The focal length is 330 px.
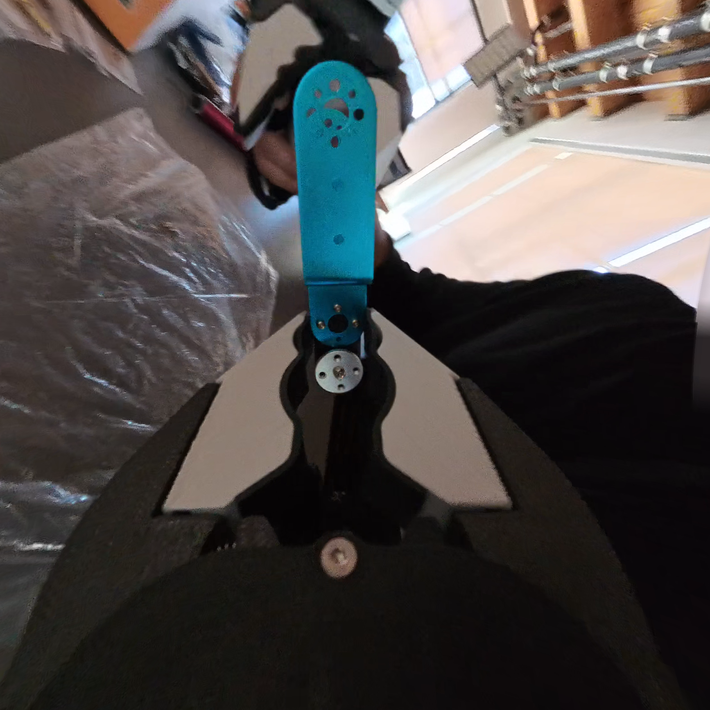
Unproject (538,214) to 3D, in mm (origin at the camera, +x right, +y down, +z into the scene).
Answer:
(1748, -1351, 3160)

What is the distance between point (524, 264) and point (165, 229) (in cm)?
298.0

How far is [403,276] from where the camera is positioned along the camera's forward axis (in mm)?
435

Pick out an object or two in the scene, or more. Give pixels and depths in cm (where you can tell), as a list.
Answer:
- blue U-shaped metal bracket (335, 189): 10.8 cm
- silver round horn (338, 372): 13.6 cm
- clear plastic bag (99, 270)

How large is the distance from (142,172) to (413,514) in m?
0.278

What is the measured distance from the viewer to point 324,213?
0.110 metres

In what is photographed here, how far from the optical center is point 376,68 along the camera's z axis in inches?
7.65

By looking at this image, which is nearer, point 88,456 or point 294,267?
point 88,456

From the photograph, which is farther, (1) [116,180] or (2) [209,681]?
(1) [116,180]

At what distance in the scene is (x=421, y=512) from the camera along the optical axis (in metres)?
0.070

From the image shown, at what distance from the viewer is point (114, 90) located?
23.5 centimetres

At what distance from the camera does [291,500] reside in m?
0.074

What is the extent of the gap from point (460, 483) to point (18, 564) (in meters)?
0.140

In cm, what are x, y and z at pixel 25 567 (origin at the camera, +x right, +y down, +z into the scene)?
(-10.7, 6.8, 10.5)

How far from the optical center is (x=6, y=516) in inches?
4.16

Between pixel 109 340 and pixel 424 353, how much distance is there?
153 millimetres

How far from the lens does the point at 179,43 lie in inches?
12.71

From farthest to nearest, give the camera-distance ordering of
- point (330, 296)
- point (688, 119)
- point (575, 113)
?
point (575, 113), point (688, 119), point (330, 296)
